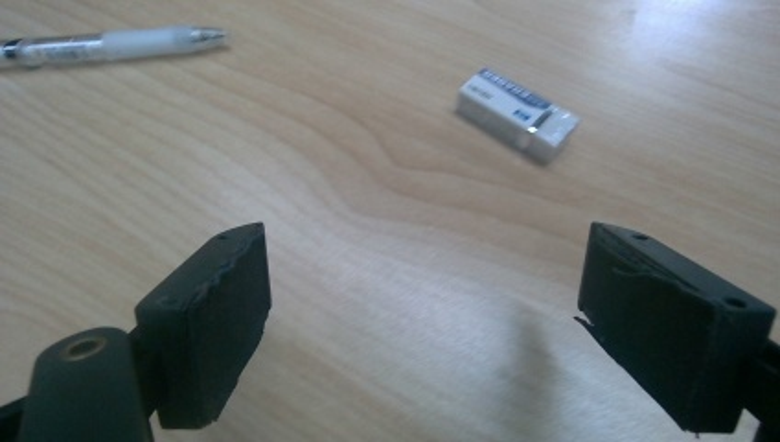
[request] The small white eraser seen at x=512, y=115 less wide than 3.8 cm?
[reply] Yep
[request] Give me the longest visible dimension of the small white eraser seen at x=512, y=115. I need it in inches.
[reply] 1.7
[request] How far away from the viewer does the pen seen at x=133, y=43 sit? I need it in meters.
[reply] 0.178
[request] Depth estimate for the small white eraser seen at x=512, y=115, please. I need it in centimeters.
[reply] 14.7
